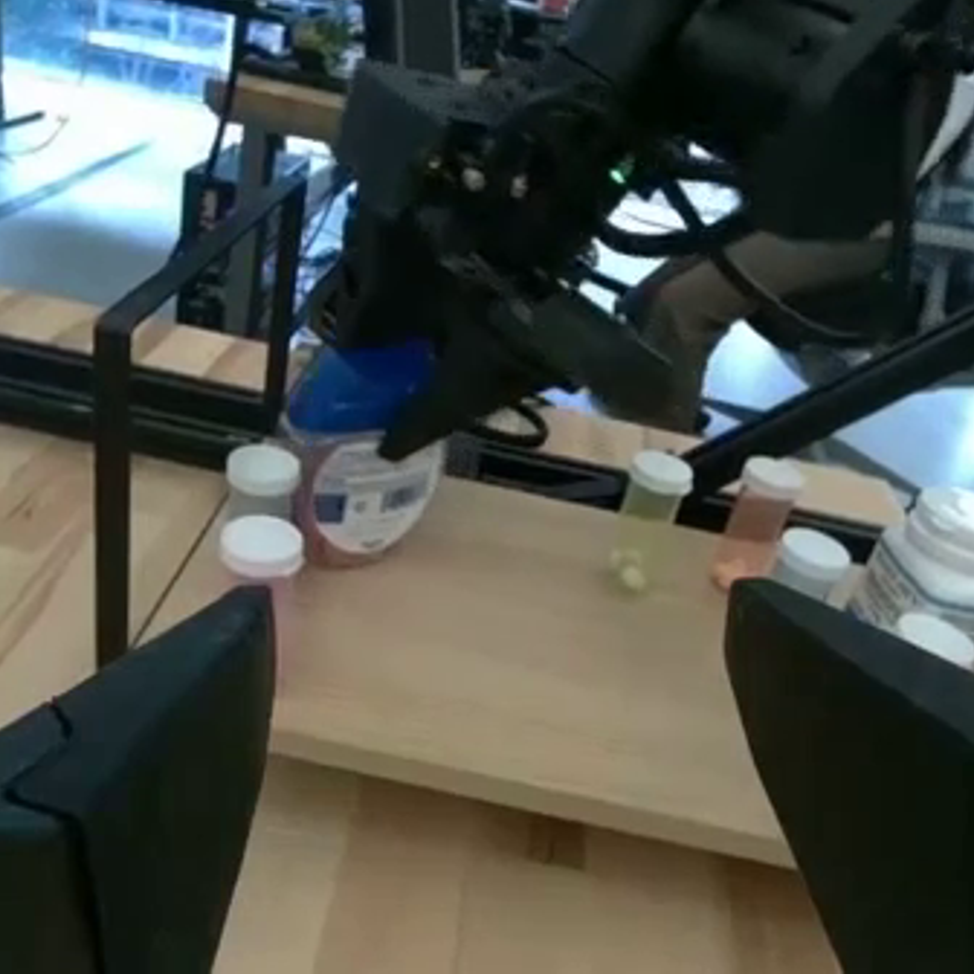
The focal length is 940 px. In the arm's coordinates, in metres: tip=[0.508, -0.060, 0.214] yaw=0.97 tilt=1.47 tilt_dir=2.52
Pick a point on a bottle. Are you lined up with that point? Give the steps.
Bottle: at (769, 476)
Where the gripper would land if lowered straight down: below the picture
Error right in the picture ≈ 0.166 m
Error up in the picture ≈ 0.280 m
Picture right, in the arm's axes = (cos(yaw), sin(yaw)) = (cos(0.97), sin(0.97)) = (0.565, 0.825)
Picture up, in the arm's axes = (-sin(yaw), cos(yaw)) = (-0.825, 0.565)
Move = error right × picture right + error up × picture up = 0.166 × (0.565, 0.825) + 0.280 × (-0.825, 0.565) = (-0.137, 0.295) m
Target = tip + move = (0.508, -0.060) + (-0.137, 0.295) = (0.371, 0.235) m
Distance to move = √((-0.137)² + 0.295²) = 0.325 m
Lined up (within 0.02 m)? 0.325 ≥ 0.02, so no
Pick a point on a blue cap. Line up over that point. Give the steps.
Blue cap: at (358, 384)
Where the gripper would land if lowered straight down: below the picture
Error right in the picture ≈ -0.020 m
Error up in the picture ≈ 0.250 m
Picture right, in the arm's axes = (cos(yaw), sin(yaw)) = (cos(0.97), sin(0.97)) = (0.565, 0.825)
Picture up, in the arm's axes = (-sin(yaw), cos(yaw)) = (-0.825, 0.565)
Move = error right × picture right + error up × picture up = -0.020 × (0.565, 0.825) + 0.250 × (-0.825, 0.565) = (-0.218, 0.125) m
Target = tip + move = (0.508, -0.060) + (-0.218, 0.125) = (0.290, 0.065) m
Distance to move = √((-0.218)² + 0.125²) = 0.251 m
Already lined up (within 0.02 m)? 0.251 ≥ 0.02, so no
